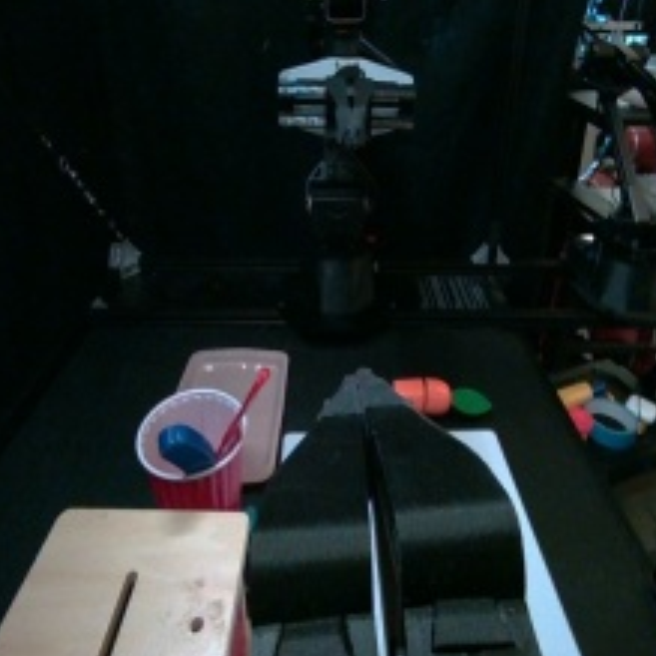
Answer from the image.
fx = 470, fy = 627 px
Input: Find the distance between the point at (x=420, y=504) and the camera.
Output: 7.8 centimeters.
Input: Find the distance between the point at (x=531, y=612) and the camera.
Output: 6.9 centimeters.
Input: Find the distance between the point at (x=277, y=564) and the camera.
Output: 7.1 centimeters.
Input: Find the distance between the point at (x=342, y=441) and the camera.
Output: 10.2 centimeters.
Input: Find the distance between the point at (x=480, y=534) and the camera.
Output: 7.1 centimeters.
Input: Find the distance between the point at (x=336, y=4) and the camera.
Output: 53.3 centimeters.
